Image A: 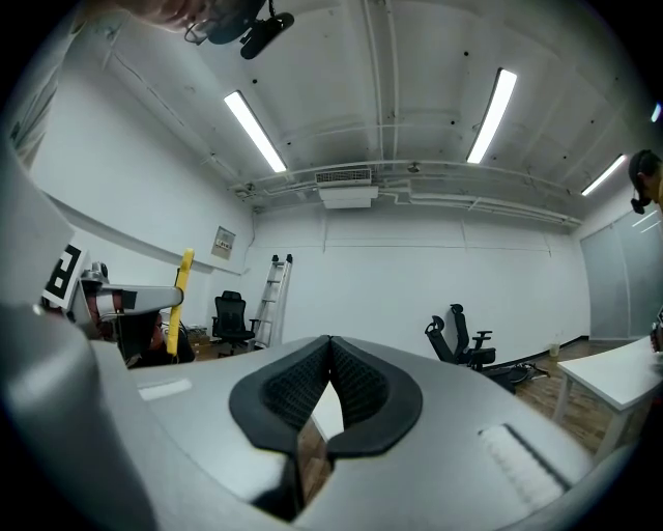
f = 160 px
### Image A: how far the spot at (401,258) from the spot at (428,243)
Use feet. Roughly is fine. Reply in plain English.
About 3 feet.

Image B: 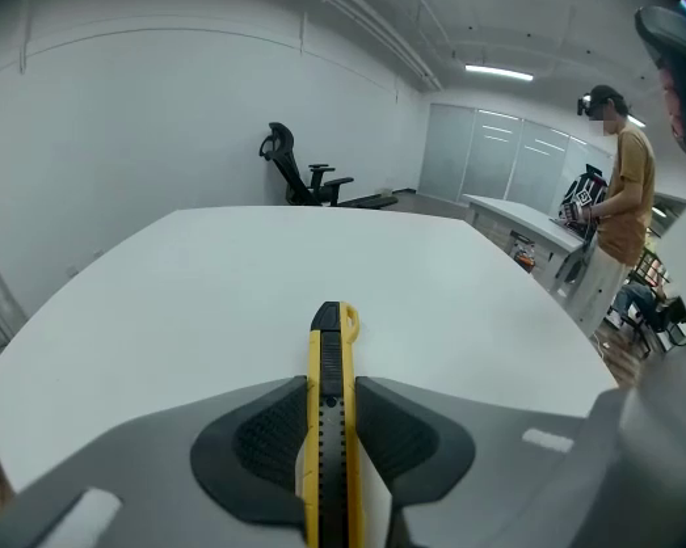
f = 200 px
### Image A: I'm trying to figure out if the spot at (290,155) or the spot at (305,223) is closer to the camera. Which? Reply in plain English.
The spot at (290,155) is closer to the camera.

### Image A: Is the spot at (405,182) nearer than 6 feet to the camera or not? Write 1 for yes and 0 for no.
0

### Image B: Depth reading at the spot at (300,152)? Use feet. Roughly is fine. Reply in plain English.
I'd say 10 feet.

